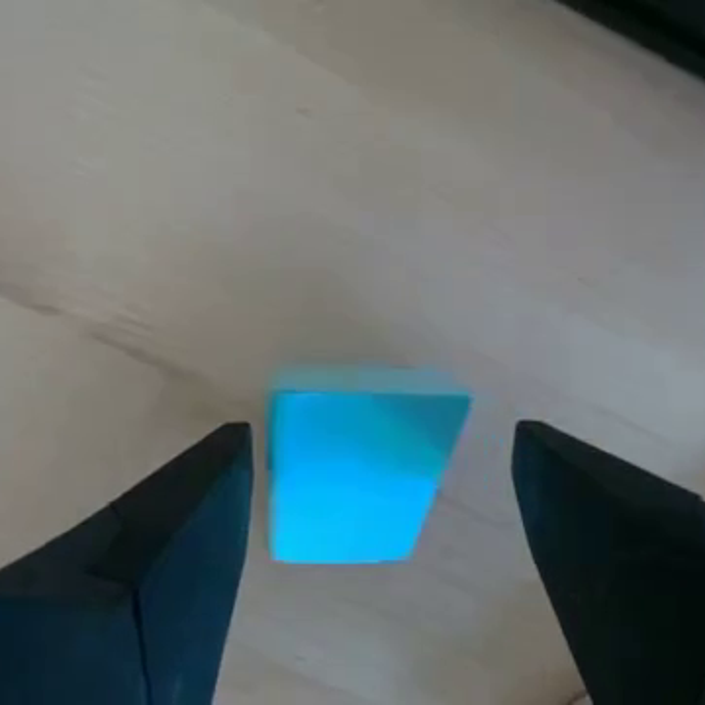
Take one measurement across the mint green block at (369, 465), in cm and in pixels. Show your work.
Physical size: about 2.9 cm
Edge pixels: (269, 465), (447, 465)
Apparent size = 447 - 269 = 178 px
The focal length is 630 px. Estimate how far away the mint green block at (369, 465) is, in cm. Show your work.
Depth = focal length * physical size / apparent size = 630 * 2.9 / 178 = 10.3 cm
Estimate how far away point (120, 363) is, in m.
0.120
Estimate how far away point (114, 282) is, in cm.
11.8
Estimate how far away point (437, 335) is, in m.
0.121
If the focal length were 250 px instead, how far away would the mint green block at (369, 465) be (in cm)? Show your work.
Depth = focal length * physical size / apparent size = 250 * 2.9 / 178 = 4.1 cm
